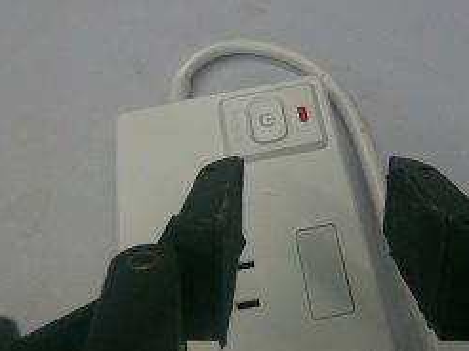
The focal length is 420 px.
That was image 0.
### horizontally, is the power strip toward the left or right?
right

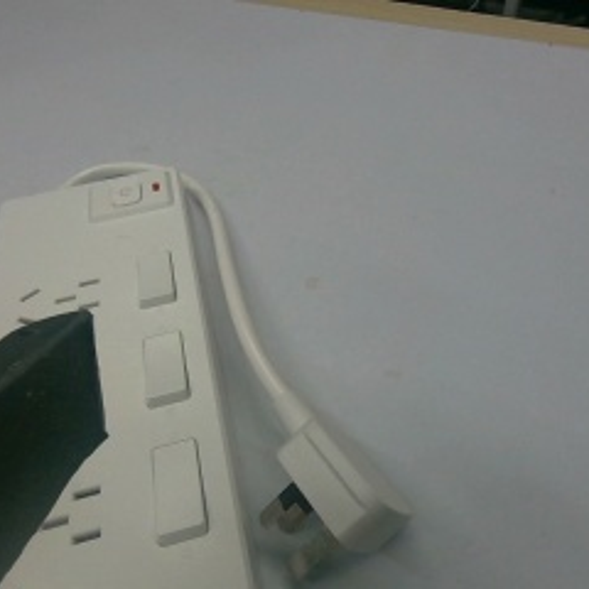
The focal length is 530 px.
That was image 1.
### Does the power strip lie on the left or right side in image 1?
left

